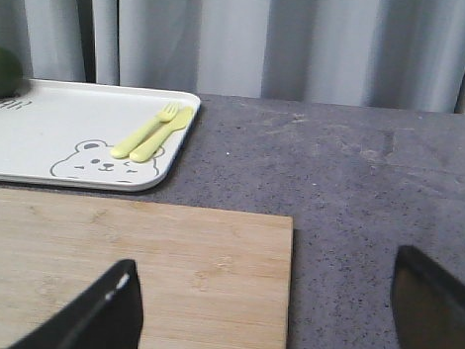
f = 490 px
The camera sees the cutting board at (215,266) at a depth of 15.3 in.
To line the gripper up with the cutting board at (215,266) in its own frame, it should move 1.6 in left and 5.8 in down.
